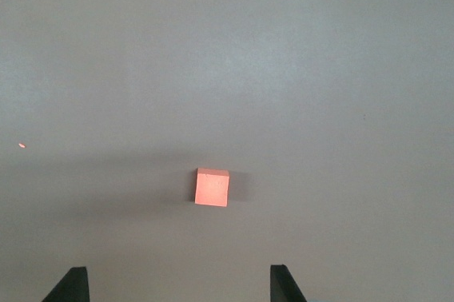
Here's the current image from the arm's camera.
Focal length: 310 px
how far do I still have to push forward to be even with the orange block
[centimetres] Number only.
Answer: 42.5
Should the hand be moved left or right to match up with the orange block?
Answer: right
